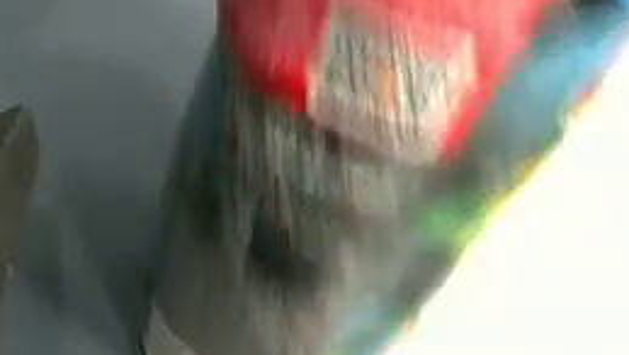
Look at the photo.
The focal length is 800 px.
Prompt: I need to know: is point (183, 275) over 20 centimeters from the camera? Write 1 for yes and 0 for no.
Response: 0

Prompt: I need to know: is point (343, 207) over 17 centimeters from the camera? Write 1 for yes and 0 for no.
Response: 0

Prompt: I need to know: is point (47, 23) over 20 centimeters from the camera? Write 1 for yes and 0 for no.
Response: 1

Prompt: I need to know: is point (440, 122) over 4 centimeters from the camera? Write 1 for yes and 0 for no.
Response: 1

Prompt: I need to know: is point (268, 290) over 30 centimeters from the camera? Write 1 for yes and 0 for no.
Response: 0

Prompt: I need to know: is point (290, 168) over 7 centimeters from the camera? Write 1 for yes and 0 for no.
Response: 1

